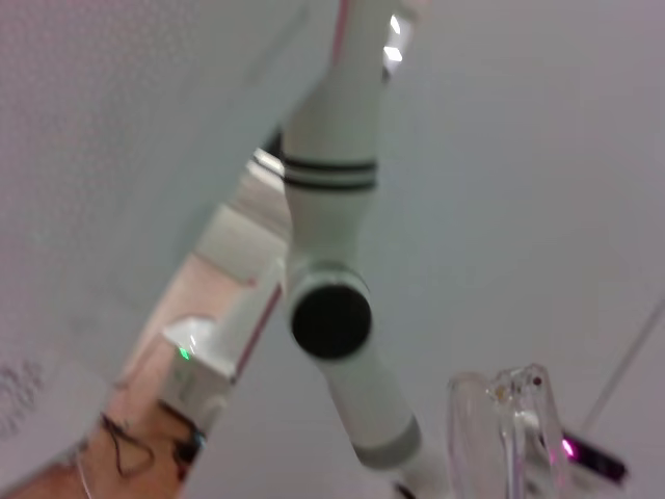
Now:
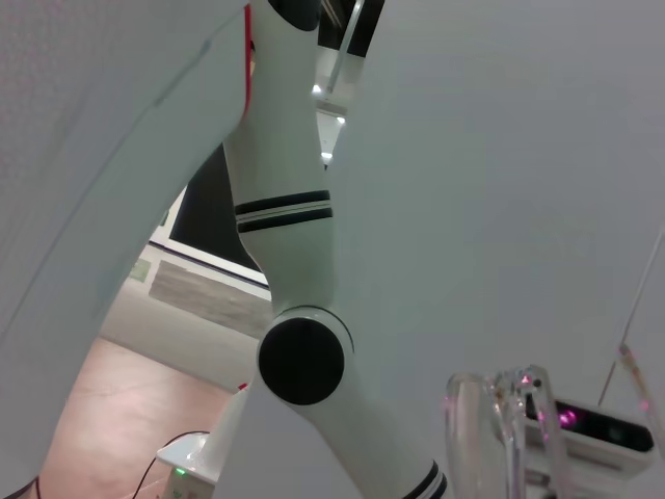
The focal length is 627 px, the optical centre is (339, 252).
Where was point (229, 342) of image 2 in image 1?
[238, 229]
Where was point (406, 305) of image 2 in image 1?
[432, 254]
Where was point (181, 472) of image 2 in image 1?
[185, 356]
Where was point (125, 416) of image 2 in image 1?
hidden
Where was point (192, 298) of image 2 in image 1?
hidden
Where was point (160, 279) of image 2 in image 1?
hidden
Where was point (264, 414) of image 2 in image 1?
[278, 336]
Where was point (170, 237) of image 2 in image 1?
hidden
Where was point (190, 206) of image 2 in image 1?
hidden
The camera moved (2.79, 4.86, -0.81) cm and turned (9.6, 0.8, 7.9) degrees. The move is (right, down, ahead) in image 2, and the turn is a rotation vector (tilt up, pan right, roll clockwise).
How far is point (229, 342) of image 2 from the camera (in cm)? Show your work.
In image 1: (238, 229)
Lens distortion: small
Corrected for the turn = (238, 229) rotated by (-9.6, -0.8, -7.9) degrees = (233, 349)
Parallax in y = 349 - 342 = 7 px, too small to triangulate
Estimated depth ~ 405.5 cm
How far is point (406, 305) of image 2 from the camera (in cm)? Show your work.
In image 1: (432, 254)
Lens distortion: small
Corrected for the turn = (432, 254) rotated by (-9.6, -0.8, -7.9) degrees = (431, 347)
Parallax in y = 347 - 305 = 42 px
Pixels from centre = 347 - 252 = 95 px
Depth = (focal length * move down - pixels from centre * move ahead) / parallax = (627 * 4.86 - 95 * (-0.81)) / 42 = (3047.22 - (-76.95)) / 42 = 3124.17 / 42 = 74.4 cm
